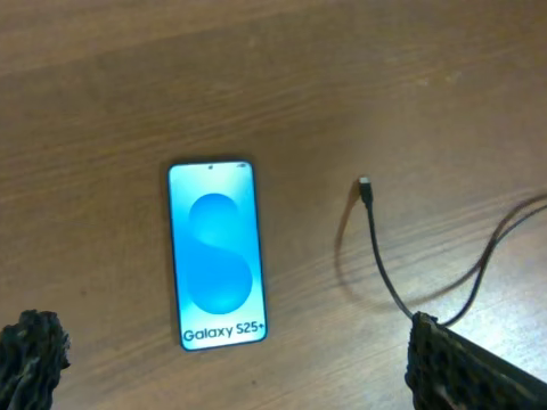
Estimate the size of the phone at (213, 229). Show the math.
Physical size ≈ 15.6 cm
Edge pixels: (208, 163), (224, 345)
Apparent size = √((224 − 208)² + (345 − 163)²) = 183 px
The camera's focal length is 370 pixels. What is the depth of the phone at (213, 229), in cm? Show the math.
Distance from the camera = focal length × physical size ÷ apparent size = 370 × 15.6 ÷ 183 = 31.5 cm
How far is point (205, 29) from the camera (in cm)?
34.1
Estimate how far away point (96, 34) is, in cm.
32.1
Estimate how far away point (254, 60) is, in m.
0.348
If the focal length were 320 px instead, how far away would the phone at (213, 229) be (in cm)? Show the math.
Distance from the camera = focal length × physical size ÷ apparent size = 320 × 15.6 ÷ 183 = 27.3 cm
